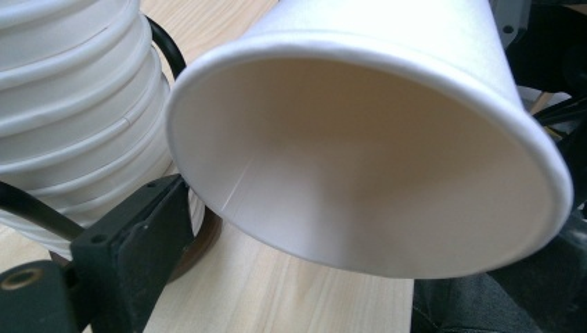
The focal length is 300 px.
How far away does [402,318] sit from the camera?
0.196 m

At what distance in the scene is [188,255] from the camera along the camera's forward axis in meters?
0.193

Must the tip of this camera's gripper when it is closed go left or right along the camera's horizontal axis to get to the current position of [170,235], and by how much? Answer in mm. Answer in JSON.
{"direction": "left", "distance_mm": 43}

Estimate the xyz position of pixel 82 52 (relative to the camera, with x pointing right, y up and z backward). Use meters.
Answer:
(-0.058, 0.031, -0.081)

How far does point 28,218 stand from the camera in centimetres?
9.5

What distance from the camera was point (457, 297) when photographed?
0.298 metres

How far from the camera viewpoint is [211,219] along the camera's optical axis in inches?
8.19

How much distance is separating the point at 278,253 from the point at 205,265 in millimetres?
50

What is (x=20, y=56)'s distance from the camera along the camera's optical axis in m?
0.074

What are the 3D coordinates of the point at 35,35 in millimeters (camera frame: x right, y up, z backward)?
(-64, 32, -74)

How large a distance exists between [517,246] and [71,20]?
0.384 feet

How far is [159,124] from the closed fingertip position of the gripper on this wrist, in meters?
0.071

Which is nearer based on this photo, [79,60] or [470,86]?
[470,86]

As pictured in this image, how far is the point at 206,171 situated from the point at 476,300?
30.5 centimetres

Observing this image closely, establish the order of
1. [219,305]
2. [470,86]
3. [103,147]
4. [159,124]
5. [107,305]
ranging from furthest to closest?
[219,305]
[159,124]
[103,147]
[107,305]
[470,86]

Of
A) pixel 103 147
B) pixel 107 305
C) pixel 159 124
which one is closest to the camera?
pixel 107 305

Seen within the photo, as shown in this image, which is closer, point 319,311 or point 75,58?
point 75,58

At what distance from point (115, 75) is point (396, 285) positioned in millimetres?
204

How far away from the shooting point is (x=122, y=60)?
96 mm

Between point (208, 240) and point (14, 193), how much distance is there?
12.4cm

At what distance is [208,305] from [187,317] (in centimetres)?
1.3

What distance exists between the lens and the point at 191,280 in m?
0.195

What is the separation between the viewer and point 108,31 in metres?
0.087

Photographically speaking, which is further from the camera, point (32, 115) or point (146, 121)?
point (146, 121)

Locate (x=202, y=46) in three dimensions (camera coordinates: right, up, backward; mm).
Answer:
(-104, 137, -343)

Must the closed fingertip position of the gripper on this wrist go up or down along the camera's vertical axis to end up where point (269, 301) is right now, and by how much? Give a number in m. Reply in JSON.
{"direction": "down", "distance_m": 0.079}

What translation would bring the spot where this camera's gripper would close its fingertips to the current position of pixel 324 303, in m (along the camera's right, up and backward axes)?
(0.011, -0.082, -0.083)
